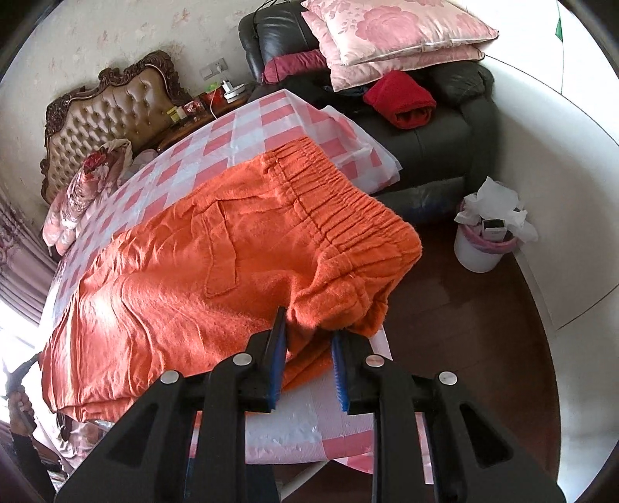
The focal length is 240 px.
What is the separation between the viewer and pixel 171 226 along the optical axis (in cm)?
19.8

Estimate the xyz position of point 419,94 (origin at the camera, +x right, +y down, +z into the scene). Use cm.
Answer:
(29.4, -44.7, 49.6)

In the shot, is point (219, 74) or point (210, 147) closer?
point (210, 147)

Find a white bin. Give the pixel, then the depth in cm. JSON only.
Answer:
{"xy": [484, 244], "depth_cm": 59.1}

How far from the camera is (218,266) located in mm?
152

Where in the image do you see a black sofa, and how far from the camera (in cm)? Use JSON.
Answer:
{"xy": [426, 128], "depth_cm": 55.0}

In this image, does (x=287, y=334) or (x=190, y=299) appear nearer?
(x=287, y=334)

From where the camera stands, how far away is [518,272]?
0.678 meters

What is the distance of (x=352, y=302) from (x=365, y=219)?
2.05 inches

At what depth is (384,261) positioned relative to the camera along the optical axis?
11.2 centimetres

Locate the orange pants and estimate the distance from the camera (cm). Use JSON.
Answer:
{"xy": [217, 267], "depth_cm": 15.2}

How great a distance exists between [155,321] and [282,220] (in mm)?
119

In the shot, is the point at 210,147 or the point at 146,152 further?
the point at 146,152

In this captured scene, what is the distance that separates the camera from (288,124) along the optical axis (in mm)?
305

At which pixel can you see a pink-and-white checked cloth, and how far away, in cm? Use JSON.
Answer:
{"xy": [248, 132], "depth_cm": 33.4}

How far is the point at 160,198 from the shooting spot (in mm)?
315

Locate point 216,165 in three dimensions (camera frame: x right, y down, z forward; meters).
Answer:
(-0.135, -0.129, 0.301)

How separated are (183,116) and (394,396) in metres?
1.544

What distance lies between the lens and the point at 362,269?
0.361 ft

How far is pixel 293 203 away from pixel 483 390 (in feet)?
2.701

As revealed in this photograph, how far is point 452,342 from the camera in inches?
26.03
